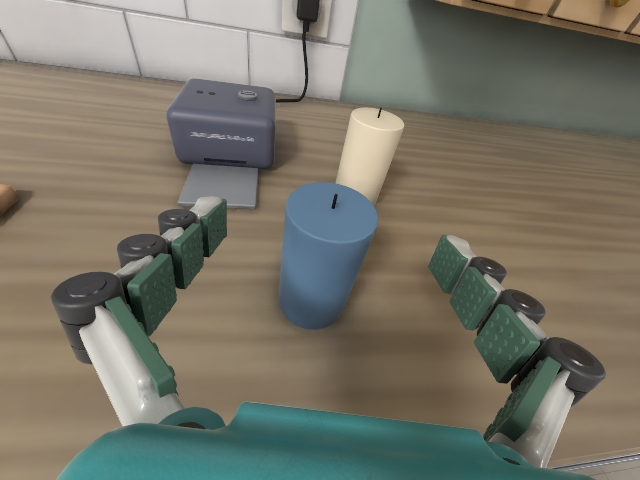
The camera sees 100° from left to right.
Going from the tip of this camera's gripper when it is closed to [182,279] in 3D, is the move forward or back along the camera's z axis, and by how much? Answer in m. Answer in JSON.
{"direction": "back", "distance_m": 0.043}

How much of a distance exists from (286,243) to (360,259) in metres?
0.046

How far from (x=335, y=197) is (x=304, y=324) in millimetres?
105

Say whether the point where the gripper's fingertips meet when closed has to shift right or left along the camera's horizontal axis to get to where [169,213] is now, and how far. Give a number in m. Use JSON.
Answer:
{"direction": "left", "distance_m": 0.071}

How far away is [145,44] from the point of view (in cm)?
48.0

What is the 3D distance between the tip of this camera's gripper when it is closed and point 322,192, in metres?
0.034

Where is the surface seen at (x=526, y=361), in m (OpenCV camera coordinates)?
(0.073, 0.043, 0.095)

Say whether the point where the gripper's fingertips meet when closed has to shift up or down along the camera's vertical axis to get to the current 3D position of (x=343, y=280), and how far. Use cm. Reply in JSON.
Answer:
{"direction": "down", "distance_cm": 2.8}

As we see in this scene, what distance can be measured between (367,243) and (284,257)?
2.16 inches

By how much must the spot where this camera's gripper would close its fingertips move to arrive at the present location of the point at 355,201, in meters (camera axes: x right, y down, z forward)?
(0.015, -0.021, 0.018)

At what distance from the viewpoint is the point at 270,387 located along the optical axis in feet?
0.584

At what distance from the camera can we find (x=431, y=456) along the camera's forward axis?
0.136 feet

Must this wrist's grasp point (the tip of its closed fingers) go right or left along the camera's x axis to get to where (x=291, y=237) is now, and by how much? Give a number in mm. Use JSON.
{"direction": "left", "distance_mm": 23}

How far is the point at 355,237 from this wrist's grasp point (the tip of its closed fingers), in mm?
13

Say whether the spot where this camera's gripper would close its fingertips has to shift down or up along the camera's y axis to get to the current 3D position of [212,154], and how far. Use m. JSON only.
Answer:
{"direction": "up", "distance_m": 0.100}

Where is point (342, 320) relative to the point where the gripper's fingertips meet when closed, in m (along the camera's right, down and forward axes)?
(0.011, 0.069, 0.071)

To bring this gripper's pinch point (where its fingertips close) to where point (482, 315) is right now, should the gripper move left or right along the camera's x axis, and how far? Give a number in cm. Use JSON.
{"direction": "right", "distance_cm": 6.0}

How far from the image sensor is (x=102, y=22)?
1.485 feet

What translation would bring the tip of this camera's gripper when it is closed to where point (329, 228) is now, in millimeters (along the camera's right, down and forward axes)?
(-2, -3, -3)

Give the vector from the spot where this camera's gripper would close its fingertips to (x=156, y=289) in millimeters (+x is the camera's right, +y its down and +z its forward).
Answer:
(-60, 19, -62)
